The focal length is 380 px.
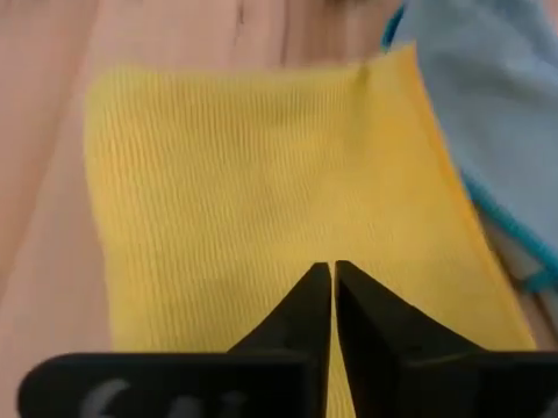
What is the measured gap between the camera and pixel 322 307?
0.075 m

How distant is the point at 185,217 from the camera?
5.75 inches

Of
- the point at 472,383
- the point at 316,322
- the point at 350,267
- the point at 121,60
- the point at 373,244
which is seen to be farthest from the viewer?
the point at 121,60

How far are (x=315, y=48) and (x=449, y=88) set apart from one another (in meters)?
0.072

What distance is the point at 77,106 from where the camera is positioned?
0.575ft

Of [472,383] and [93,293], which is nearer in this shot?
[472,383]

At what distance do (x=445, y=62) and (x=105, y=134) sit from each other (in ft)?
0.502

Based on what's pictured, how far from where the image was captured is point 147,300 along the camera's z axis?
0.449ft

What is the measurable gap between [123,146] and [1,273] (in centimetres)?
6.6

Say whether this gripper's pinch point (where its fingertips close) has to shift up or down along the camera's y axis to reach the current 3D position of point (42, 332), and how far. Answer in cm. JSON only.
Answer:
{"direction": "down", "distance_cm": 2.4}

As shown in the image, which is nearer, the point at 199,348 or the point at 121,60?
the point at 199,348

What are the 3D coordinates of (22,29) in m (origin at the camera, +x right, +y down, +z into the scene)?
(-0.126, -0.088, 0.190)

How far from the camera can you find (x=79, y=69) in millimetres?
183

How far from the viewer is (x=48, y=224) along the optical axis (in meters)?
0.153

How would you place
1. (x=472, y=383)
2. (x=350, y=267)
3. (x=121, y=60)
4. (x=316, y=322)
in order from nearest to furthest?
(x=472, y=383)
(x=316, y=322)
(x=350, y=267)
(x=121, y=60)

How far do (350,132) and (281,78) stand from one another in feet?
0.129

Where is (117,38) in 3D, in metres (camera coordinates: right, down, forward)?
(-0.081, -0.086, 0.192)

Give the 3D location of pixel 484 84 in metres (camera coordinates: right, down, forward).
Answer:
(0.096, -0.059, 0.172)

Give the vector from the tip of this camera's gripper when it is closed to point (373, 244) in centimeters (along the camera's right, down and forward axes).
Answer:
(2.6, -0.5, 5.0)

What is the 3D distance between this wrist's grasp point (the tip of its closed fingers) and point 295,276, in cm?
4.3

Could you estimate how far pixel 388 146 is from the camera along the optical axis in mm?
171

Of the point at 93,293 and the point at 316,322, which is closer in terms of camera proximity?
the point at 316,322

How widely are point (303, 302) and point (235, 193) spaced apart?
85mm

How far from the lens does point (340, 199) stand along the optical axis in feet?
0.537

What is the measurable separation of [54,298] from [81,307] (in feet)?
0.035

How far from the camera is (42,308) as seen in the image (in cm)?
14.1

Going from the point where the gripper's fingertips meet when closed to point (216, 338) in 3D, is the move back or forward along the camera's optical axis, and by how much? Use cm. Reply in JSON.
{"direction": "forward", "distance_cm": 3.0}
